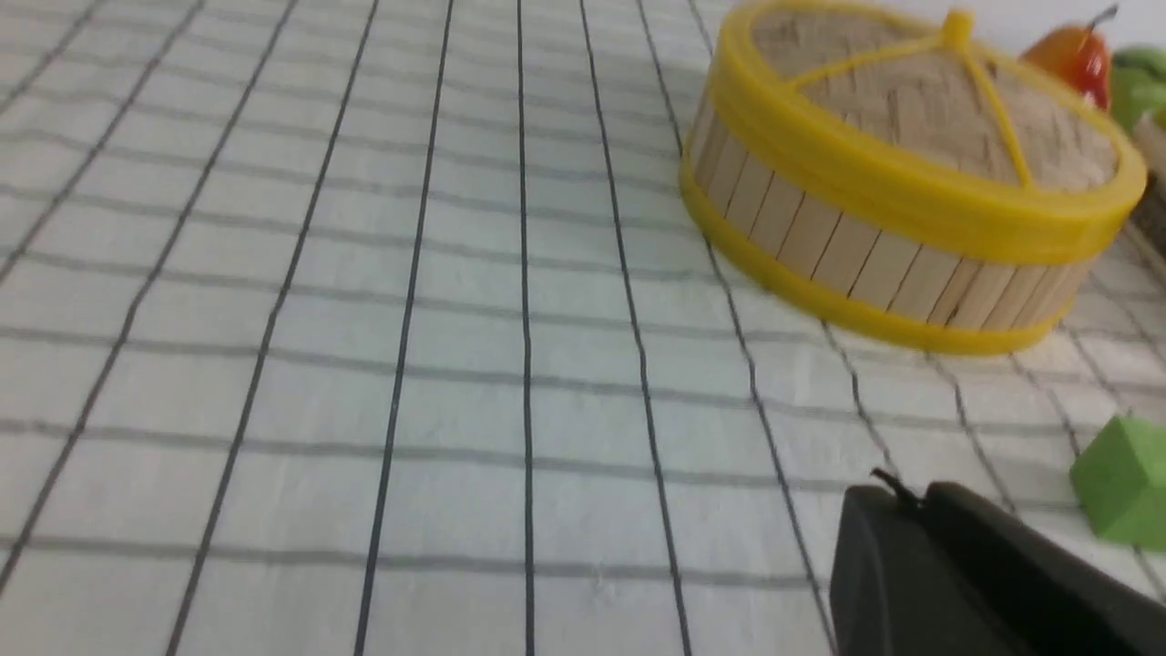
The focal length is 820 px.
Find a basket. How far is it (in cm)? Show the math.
Pixel: (846, 246)
Opposite edges: (715, 52), (1078, 289)
Size in the image = sqrt((1078 - 715)**2 + (289 - 52)**2) = 434 px
Real size ~ 20.6 cm
Distance from the camera = focal length * real size / size in the image = 820 * 20.6 / 434 = 38.9 cm
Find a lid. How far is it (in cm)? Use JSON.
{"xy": [919, 110], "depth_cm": 37.1}
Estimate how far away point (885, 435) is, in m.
0.339
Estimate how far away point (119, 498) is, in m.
0.244
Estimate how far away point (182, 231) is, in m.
0.338
